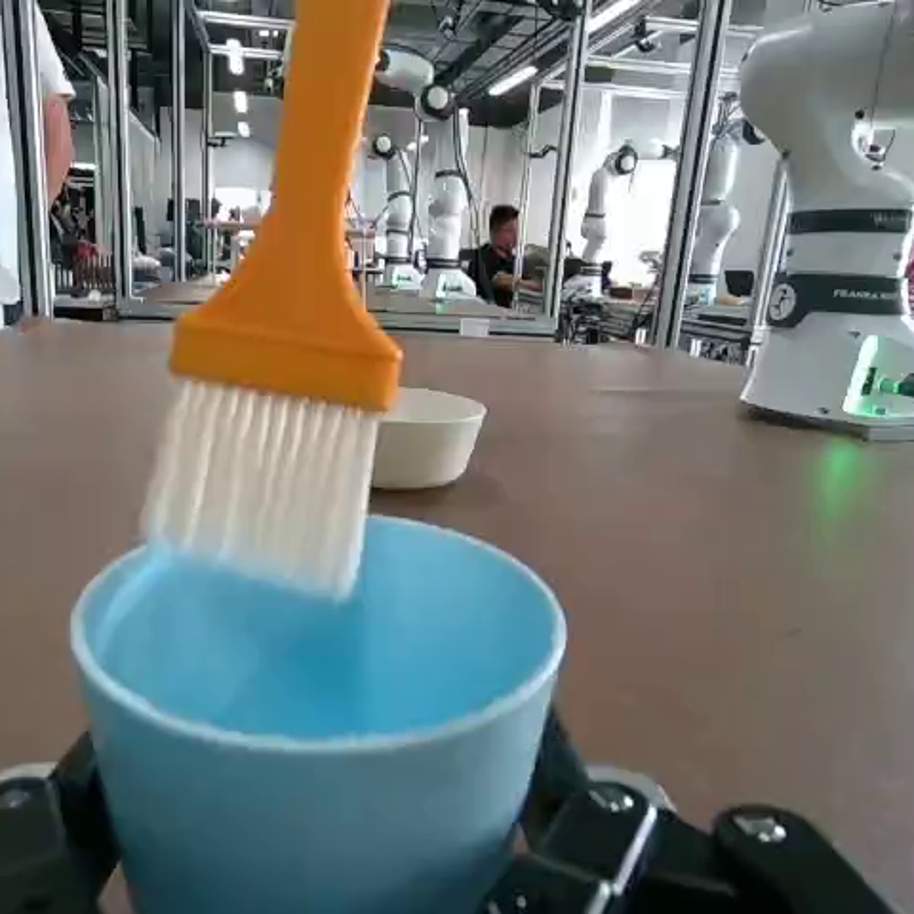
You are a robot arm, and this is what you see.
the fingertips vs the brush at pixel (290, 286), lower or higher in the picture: Lower
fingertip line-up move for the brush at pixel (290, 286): Left by 6 mm, up by 84 mm
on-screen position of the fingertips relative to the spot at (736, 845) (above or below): Above
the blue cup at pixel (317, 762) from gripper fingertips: 71 mm
